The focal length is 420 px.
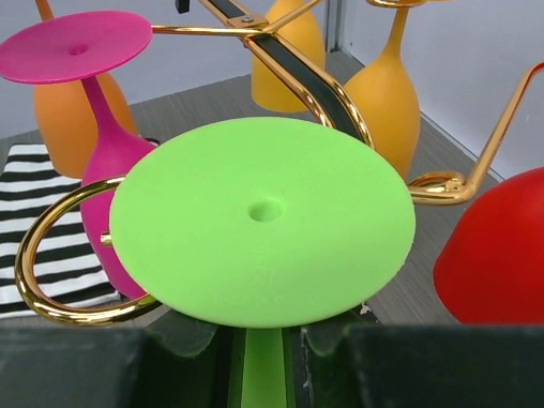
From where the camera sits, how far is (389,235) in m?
0.097

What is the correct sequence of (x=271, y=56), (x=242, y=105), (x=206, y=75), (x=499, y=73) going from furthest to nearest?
(x=206, y=75), (x=242, y=105), (x=499, y=73), (x=271, y=56)

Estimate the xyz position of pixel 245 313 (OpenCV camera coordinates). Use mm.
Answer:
(-5, 21, 82)

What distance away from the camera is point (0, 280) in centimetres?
44.7

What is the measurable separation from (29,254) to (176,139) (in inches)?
2.01

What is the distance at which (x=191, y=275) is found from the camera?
8.9 centimetres

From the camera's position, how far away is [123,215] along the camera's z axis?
0.330 feet

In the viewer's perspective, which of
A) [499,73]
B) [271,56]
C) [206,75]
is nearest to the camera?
[271,56]

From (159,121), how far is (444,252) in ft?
1.654

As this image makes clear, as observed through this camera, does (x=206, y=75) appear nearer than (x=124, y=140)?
No

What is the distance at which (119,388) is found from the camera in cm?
3.3

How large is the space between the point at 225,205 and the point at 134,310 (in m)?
0.033

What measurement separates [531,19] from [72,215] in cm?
57.6

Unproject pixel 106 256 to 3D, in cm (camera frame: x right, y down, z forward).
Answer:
(-10.6, 3.4, 26.9)

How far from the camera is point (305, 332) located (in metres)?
0.076

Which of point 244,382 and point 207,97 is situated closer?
point 244,382

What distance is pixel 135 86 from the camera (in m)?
0.739

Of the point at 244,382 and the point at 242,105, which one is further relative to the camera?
the point at 242,105

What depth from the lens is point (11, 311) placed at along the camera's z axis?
42.8 centimetres

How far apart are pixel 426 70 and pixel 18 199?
0.602 m

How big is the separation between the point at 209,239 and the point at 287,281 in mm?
21

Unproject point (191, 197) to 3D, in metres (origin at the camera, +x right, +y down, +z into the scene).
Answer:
(-0.021, -0.002, 0.107)

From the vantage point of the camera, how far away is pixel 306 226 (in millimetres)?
100
